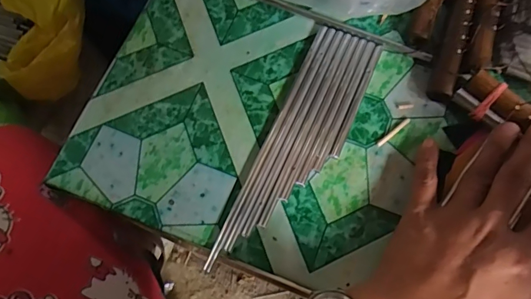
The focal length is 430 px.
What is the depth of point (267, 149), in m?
0.31
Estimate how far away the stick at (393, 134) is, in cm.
31.9
